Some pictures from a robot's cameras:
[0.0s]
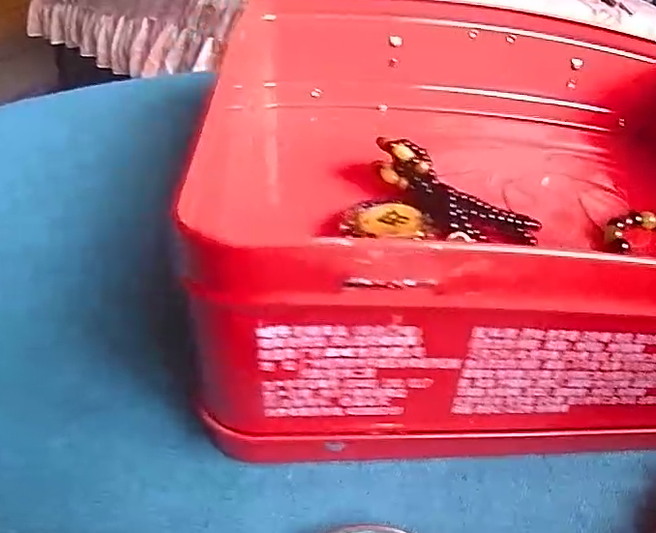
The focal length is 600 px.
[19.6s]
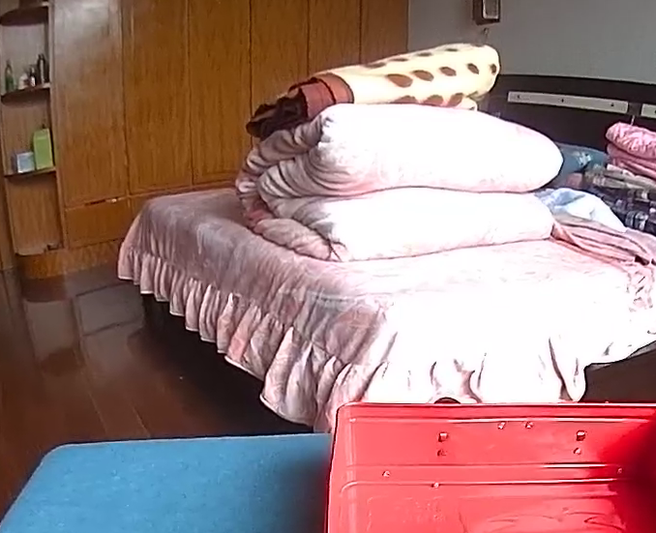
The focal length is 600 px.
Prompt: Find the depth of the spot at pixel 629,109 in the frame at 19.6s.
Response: 248.9 centimetres

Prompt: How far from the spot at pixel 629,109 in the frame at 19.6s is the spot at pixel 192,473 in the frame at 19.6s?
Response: 271.8 centimetres

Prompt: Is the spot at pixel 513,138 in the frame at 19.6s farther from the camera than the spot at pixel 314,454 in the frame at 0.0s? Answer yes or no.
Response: yes

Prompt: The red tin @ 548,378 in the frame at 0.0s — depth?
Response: 12.6 centimetres

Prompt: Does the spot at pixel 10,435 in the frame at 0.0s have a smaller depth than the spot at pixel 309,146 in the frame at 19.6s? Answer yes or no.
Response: yes

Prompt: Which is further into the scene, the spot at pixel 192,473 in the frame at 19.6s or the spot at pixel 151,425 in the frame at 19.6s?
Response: the spot at pixel 151,425 in the frame at 19.6s

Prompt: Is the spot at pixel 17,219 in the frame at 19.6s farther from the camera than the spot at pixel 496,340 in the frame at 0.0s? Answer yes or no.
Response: yes

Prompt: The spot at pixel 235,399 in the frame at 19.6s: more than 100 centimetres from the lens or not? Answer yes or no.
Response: yes

